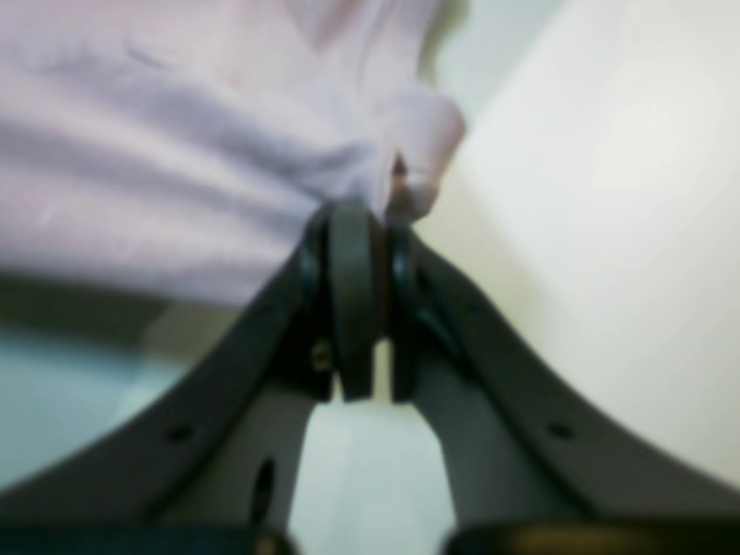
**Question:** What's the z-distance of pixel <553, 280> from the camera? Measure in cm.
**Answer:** 21.3 cm

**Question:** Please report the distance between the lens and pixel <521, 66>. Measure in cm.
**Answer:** 21.2 cm

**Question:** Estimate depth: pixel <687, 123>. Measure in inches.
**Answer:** 9.0 in

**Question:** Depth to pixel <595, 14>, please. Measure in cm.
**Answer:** 22.1 cm

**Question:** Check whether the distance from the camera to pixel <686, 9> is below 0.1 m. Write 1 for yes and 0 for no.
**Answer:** 0

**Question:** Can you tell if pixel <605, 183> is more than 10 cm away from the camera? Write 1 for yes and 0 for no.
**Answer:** 1

